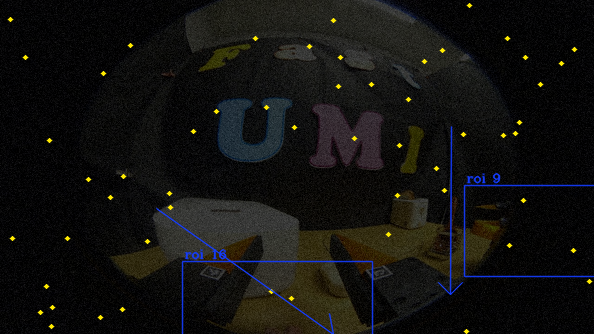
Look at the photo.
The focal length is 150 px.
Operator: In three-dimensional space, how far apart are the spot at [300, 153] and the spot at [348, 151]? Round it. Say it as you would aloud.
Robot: twenty centimetres
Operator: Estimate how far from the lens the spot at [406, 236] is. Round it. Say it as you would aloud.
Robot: forty-six centimetres
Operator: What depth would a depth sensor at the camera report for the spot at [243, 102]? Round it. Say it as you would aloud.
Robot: fifty-five centimetres
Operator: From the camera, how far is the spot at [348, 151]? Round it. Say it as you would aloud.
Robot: fifty-nine centimetres
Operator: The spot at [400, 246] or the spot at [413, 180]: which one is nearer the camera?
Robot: the spot at [400, 246]
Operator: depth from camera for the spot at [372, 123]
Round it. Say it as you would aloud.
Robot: fifty-nine centimetres
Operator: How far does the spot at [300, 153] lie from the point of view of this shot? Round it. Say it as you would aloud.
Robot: fifty-eight centimetres
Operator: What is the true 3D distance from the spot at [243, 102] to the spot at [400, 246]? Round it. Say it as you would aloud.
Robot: ninety-one centimetres
